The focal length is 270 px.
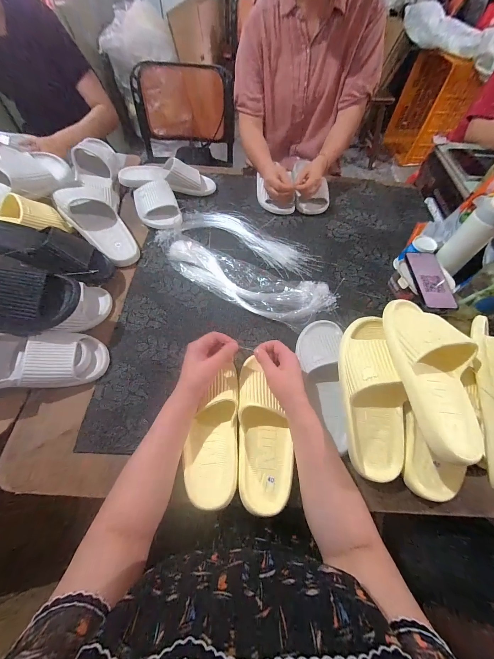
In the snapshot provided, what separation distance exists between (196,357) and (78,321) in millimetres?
294

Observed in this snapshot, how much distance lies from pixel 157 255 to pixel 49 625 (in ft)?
2.118

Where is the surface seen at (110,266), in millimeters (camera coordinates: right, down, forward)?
(-323, -149, 630)

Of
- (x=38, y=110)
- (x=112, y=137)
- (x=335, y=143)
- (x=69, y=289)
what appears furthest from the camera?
(x=112, y=137)

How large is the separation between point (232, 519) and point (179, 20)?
276.5 centimetres

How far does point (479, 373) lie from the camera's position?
0.415 meters

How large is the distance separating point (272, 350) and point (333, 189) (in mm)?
707

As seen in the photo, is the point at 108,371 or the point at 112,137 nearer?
the point at 108,371

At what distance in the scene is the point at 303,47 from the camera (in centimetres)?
76.9

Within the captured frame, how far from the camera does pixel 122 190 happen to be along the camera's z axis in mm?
817

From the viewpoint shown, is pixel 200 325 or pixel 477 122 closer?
pixel 200 325

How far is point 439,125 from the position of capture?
200.6 centimetres

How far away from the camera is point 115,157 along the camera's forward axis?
2.649 feet

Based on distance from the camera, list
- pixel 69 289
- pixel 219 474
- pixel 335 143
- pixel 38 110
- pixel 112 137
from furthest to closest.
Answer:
pixel 112 137
pixel 38 110
pixel 335 143
pixel 69 289
pixel 219 474

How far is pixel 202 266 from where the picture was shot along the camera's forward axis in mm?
650

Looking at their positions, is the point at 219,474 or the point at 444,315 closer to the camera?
the point at 219,474

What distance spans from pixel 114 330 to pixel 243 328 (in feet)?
0.916

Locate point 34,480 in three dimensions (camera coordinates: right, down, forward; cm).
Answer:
(-33.7, 24.0, 42.1)

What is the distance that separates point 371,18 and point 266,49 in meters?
0.286

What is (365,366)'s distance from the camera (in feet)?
1.412

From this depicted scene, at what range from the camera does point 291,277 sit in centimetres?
67.3

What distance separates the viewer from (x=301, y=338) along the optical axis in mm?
554

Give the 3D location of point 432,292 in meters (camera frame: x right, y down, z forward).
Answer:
(0.405, -0.080, 0.580)
